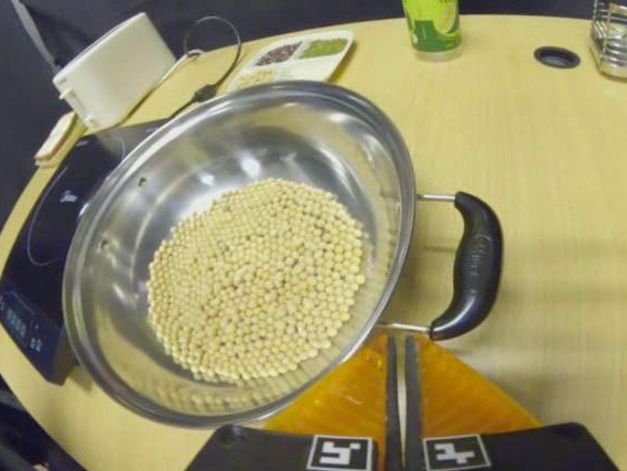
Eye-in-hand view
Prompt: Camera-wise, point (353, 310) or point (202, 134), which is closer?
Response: point (353, 310)

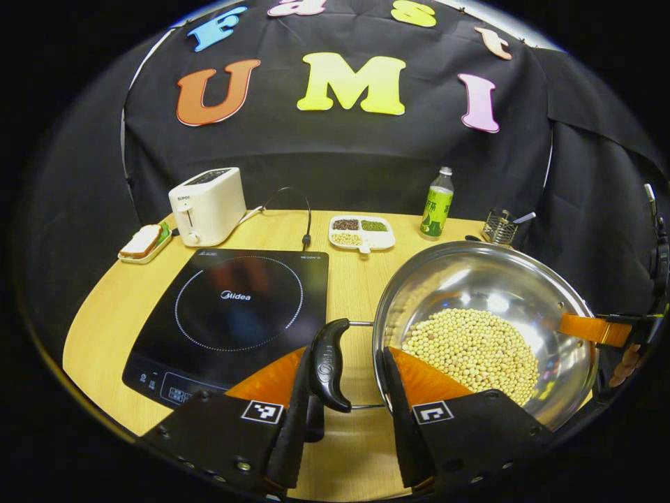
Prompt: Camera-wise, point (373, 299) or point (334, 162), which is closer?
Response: point (373, 299)

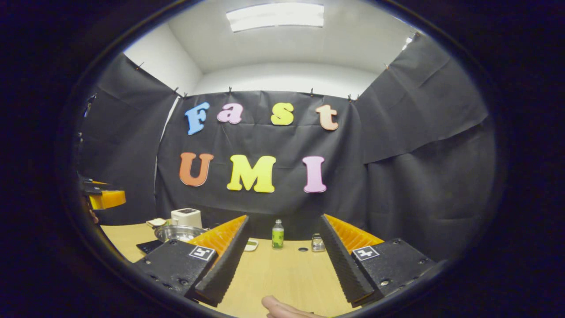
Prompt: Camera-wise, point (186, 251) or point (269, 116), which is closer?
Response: point (186, 251)

